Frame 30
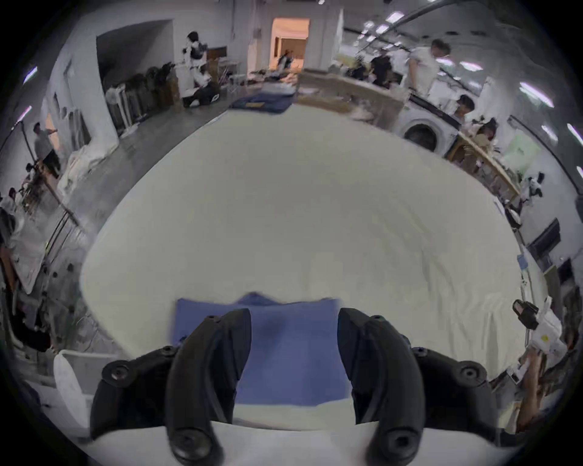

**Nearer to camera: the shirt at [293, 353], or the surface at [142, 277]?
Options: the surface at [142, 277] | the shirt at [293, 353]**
the shirt at [293, 353]

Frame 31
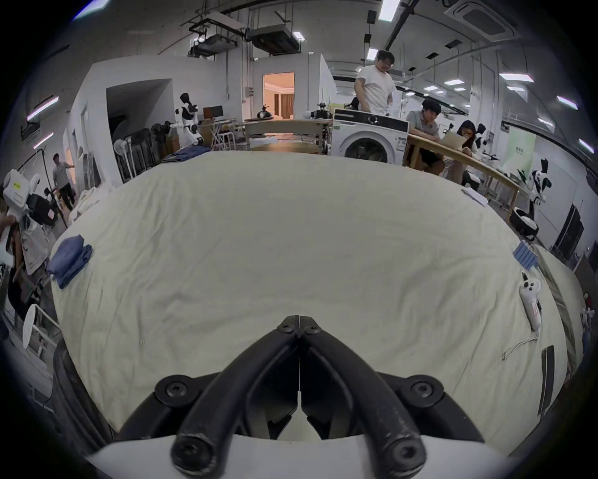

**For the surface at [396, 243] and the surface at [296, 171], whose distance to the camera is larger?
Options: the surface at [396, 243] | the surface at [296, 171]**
the surface at [296, 171]

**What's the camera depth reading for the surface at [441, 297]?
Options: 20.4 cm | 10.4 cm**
20.4 cm

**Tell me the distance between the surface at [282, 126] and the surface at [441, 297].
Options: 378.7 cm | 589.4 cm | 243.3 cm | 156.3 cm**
156.3 cm

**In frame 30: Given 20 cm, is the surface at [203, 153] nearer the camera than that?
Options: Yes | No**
No

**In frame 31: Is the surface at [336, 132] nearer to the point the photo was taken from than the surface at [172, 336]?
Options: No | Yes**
No

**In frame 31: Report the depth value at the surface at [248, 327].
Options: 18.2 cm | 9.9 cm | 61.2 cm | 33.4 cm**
18.2 cm

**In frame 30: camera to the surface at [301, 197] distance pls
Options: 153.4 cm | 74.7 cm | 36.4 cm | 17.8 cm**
36.4 cm

